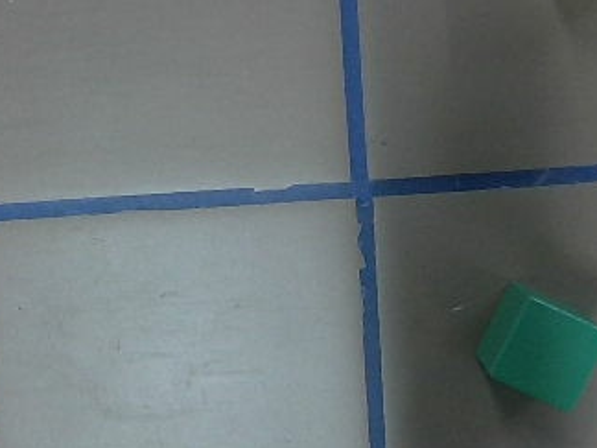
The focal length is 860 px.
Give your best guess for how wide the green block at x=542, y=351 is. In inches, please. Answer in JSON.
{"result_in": 2.4}
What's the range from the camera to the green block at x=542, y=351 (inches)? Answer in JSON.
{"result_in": 18.6}
